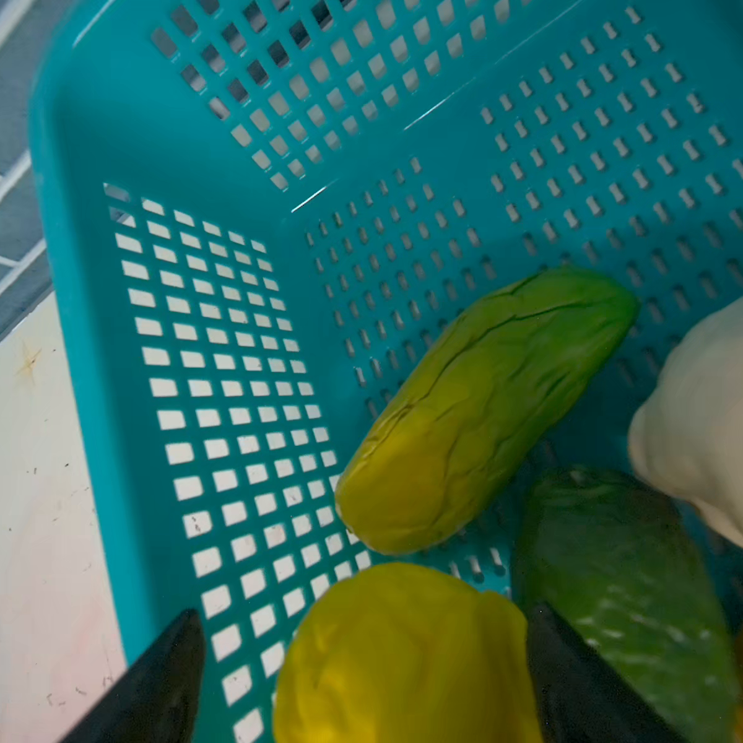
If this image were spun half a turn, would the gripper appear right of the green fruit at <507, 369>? yes
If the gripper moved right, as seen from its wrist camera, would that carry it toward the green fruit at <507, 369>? yes
